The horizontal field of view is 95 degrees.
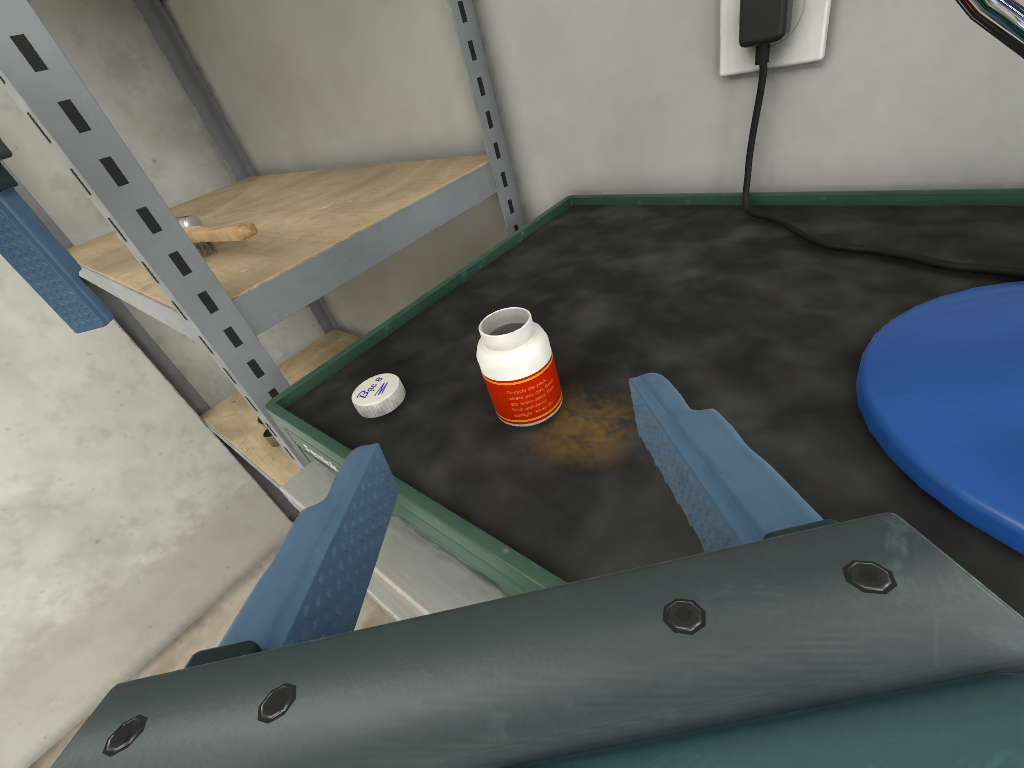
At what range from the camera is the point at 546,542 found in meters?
0.234

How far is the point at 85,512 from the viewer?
3.829 ft

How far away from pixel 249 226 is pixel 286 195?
15.41 inches

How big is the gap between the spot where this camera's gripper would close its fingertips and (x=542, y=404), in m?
0.143

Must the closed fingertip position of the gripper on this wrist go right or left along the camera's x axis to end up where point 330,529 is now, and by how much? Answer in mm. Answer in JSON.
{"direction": "left", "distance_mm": 43}

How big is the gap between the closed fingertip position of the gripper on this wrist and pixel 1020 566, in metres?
0.200

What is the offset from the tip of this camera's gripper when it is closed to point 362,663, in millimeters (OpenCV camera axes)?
(-18, 18, -92)

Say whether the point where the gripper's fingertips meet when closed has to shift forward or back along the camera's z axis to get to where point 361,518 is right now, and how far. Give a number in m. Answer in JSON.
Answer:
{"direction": "back", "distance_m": 0.027}

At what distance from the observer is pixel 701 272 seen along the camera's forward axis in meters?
0.403

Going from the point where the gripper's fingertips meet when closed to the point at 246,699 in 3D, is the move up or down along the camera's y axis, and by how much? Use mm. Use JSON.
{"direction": "down", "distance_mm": 23}

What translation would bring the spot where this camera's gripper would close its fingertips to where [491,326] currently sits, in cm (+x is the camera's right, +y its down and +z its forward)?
(-1.2, -5.3, 14.3)

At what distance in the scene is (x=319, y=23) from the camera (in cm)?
73.5

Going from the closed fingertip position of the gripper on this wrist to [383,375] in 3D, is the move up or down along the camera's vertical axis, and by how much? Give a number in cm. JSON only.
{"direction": "up", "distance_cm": 2.4}

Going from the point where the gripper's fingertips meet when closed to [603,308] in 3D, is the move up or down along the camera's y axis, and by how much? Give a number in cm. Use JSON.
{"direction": "up", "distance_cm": 8.1}

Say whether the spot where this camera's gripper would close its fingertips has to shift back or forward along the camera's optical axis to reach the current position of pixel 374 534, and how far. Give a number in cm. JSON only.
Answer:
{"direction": "back", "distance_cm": 2.1}

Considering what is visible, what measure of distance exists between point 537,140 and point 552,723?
66.9cm

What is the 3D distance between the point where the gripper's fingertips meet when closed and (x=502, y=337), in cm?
12.5

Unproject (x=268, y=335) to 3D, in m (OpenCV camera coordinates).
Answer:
(-0.724, -0.144, 1.393)

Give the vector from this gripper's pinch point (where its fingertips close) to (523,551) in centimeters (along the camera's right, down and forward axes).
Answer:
(0.7, 6.6, 8.2)

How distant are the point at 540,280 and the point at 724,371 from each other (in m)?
0.222
